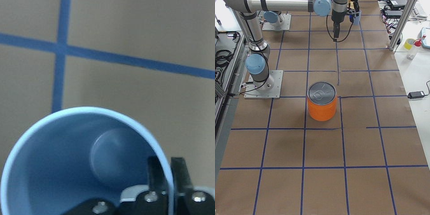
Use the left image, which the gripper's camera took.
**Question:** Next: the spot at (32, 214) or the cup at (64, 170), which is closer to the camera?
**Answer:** spot at (32, 214)

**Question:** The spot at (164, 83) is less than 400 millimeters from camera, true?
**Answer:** yes

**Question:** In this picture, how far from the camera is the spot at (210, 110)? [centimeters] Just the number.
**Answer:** 33.6

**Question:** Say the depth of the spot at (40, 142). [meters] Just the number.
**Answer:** 0.184

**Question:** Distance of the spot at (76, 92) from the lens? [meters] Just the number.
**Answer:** 0.293

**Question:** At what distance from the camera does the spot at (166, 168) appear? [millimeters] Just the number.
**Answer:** 151

